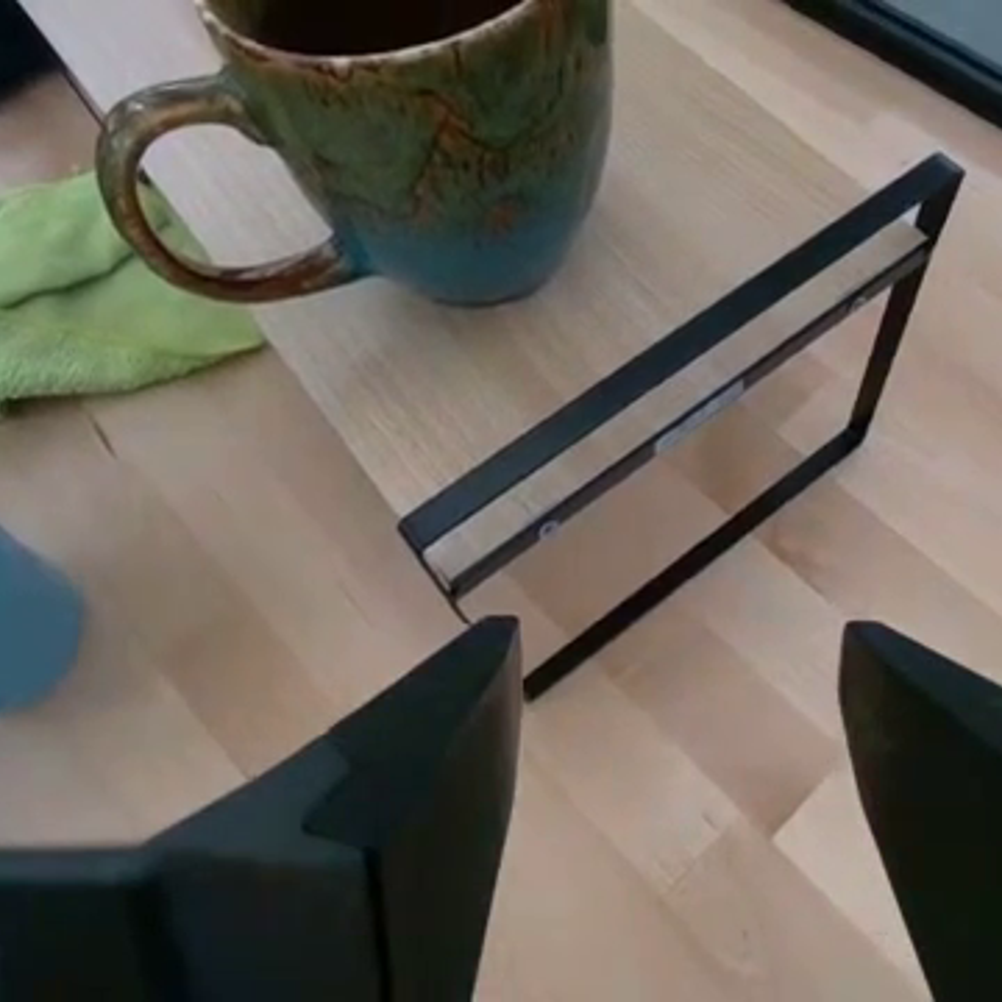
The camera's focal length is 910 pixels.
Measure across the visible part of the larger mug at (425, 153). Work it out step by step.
Real size ≈ 12.7 cm
Endpoints: (98, 153), (605, 153)
Size in pixels = 605 - 98 = 507 px
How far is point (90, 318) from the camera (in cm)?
48.2
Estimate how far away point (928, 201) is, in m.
0.284
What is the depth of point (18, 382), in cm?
45.6
